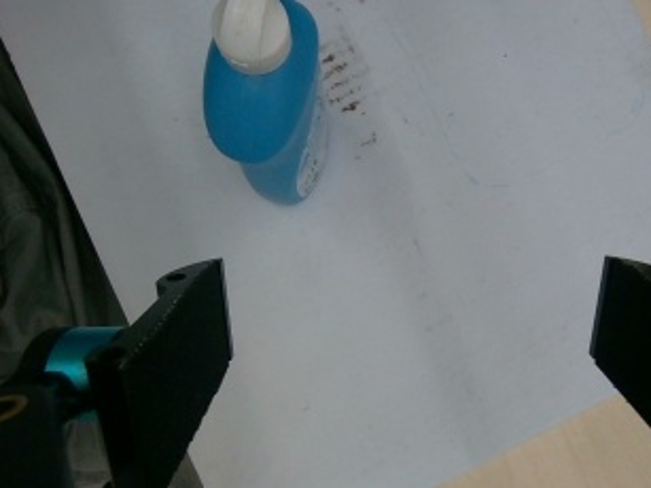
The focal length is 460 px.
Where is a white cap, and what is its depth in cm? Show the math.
Position in the image: (251, 26)
Endpoints: (215, 37), (289, 37)
Span in the image = 289 − 215 = 74 px
Physical span ≈ 3.1 cm
Distance = focal length × physical span / span in the image = 460 × 3.1 / 74 = 19.3 cm
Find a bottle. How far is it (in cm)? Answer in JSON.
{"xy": [264, 115], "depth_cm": 22.1}
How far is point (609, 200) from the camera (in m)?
0.392
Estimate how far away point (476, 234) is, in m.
0.385
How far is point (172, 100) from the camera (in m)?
0.384
